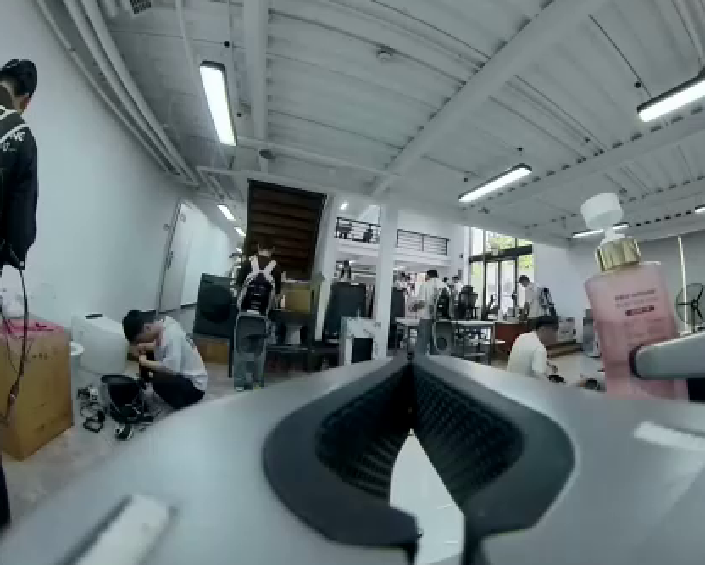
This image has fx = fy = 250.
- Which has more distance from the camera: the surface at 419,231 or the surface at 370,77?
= surface at 419,231
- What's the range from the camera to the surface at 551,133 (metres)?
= 1.84
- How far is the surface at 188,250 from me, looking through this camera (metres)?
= 5.31
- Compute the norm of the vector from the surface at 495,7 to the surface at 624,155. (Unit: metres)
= 2.40
